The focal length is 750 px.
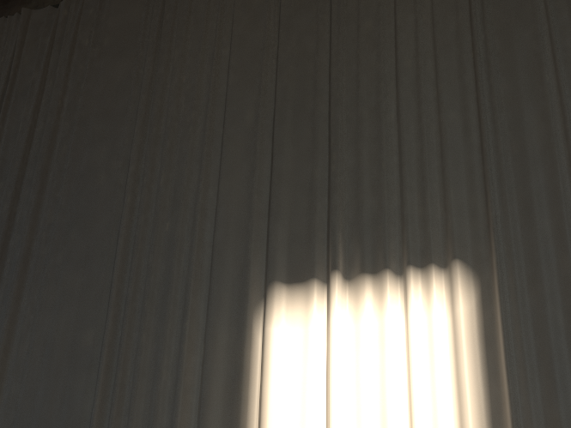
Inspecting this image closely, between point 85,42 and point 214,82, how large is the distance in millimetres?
1969

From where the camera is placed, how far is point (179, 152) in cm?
786

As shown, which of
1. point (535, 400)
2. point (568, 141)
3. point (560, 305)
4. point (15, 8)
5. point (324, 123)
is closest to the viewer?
point (535, 400)

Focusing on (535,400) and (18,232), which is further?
(18,232)

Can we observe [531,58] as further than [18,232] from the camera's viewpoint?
No

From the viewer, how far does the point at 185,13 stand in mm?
8885

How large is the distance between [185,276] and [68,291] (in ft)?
3.98

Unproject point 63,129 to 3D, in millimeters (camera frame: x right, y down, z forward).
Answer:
(-2387, -888, 8600)

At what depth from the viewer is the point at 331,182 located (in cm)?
695

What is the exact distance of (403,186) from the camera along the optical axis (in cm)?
671

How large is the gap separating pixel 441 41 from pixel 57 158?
4.16m

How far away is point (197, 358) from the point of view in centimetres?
655

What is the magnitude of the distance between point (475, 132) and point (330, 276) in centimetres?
185

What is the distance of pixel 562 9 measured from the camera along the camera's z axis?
7.22 meters

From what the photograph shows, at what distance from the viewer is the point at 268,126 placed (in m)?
7.68

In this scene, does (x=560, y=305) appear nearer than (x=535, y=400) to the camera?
No

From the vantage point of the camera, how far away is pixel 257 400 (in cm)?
615

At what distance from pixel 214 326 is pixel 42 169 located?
297 centimetres

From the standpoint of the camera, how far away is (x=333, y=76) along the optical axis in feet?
25.1

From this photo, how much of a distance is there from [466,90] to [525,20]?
91 cm

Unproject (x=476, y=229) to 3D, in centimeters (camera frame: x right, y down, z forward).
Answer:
(160, 13, 630)

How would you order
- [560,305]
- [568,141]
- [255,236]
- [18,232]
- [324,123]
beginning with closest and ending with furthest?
[560,305] → [568,141] → [255,236] → [324,123] → [18,232]

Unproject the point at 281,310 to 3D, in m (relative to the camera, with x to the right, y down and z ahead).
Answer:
(-0.04, 0.83, 6.45)
